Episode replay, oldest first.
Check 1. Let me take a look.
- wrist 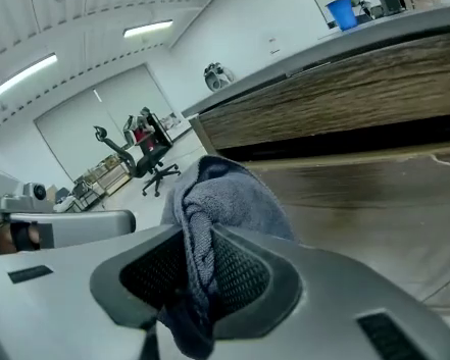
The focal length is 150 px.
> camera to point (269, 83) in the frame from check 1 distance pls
around 0.4 ft
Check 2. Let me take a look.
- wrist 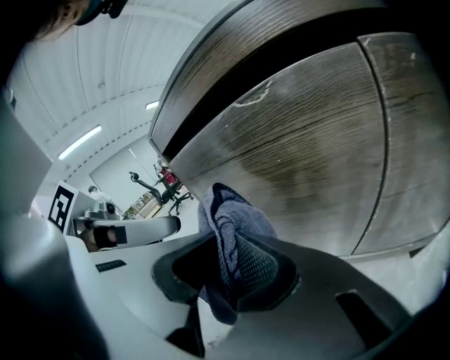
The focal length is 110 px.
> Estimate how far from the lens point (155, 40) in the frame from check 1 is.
around 9.4 ft
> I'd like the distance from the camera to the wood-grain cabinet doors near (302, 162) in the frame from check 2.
around 0.4 ft
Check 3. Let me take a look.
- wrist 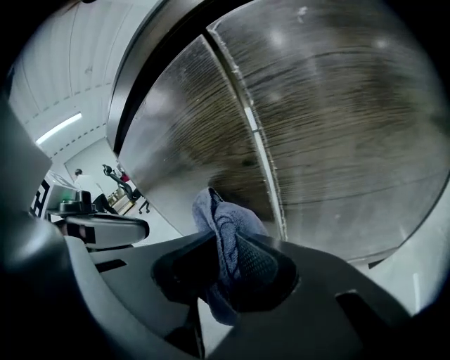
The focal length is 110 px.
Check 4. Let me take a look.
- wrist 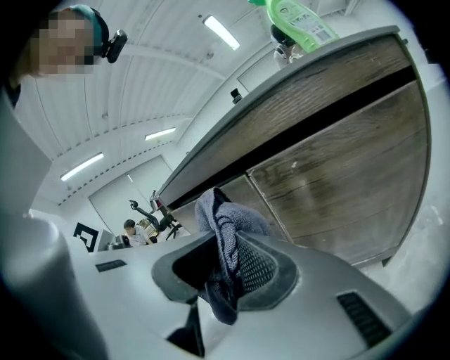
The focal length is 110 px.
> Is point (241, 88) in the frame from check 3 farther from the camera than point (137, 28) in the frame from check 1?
no
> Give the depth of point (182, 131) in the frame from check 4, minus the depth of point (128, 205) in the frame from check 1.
7.8 ft
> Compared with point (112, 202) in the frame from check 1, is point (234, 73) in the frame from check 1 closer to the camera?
no
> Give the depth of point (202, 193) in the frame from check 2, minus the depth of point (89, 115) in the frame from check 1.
-7.8 ft
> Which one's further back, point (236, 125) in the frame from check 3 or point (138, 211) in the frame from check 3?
point (138, 211) in the frame from check 3
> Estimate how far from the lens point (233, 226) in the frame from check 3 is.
around 0.3 ft
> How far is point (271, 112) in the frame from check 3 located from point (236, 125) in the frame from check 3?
around 0.1 ft
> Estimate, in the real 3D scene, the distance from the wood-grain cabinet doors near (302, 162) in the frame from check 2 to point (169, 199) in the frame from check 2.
around 7.0 ft
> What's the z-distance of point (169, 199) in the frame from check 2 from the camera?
around 6.1 ft
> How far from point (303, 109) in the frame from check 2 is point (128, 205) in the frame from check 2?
around 14.8 ft
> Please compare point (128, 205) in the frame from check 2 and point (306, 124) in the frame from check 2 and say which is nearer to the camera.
point (306, 124) in the frame from check 2
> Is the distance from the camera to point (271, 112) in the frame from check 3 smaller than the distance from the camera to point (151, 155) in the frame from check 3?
yes
